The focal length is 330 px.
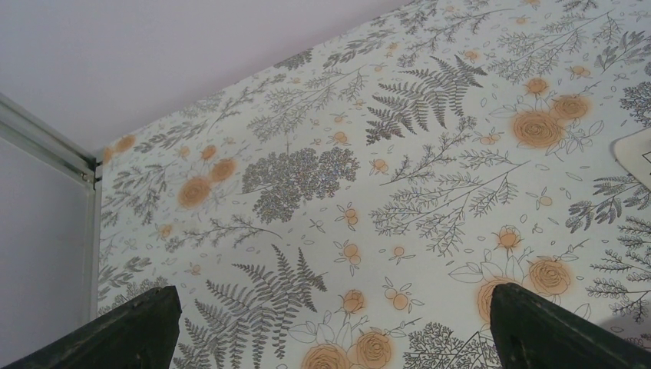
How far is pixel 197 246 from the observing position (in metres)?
0.342

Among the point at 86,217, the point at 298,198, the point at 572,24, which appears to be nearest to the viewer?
the point at 298,198

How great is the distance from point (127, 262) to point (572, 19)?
56.3 centimetres

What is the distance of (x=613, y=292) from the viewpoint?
0.776 feet

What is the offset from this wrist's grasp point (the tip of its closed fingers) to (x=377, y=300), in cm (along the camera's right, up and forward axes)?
(4.0, -6.2, 17.8)

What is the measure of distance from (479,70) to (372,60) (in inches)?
4.98

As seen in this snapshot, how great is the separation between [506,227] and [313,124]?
0.226m

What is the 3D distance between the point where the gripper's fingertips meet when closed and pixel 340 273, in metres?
0.202

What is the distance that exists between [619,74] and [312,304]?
14.53 inches

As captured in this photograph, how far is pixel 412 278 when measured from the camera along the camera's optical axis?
27.5 cm

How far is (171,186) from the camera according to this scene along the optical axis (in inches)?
15.48

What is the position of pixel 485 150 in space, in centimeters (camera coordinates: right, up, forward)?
(15.3, 3.2, 31.8)

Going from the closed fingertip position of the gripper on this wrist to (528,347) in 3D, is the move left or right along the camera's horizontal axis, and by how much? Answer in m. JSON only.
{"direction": "right", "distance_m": 0.045}

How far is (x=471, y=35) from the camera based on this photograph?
0.400 m

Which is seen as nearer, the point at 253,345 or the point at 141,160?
the point at 253,345

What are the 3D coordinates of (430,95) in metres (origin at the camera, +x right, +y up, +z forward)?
(0.115, 0.097, 0.368)

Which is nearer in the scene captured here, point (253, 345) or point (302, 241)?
point (253, 345)

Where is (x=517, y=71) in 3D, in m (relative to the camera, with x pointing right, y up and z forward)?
(0.206, 0.121, 0.356)

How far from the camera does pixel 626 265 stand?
24.3 cm

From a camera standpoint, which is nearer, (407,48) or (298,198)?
(298,198)

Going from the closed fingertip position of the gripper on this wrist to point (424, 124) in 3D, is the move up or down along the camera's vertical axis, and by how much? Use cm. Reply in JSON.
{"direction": "up", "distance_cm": 9.7}

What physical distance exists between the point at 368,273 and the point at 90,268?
0.346m

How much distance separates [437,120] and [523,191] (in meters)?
0.111

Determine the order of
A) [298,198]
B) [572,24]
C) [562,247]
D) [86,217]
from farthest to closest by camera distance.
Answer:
1. [86,217]
2. [572,24]
3. [298,198]
4. [562,247]

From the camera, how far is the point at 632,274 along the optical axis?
9.42 inches

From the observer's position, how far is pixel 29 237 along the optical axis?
36.6 centimetres

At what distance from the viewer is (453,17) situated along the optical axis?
0.425 metres
